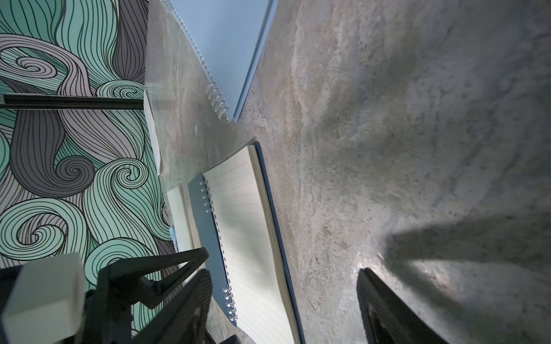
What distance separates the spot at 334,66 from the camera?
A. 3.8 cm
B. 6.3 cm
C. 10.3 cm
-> C
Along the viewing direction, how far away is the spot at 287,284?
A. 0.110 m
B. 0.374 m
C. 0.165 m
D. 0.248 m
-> C
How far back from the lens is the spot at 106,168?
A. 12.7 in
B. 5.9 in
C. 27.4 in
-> C
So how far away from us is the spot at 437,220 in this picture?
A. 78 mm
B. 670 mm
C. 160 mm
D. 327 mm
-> A
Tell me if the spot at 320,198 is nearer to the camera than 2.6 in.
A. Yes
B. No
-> B
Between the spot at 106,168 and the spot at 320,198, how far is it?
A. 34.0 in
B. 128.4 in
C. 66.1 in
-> A
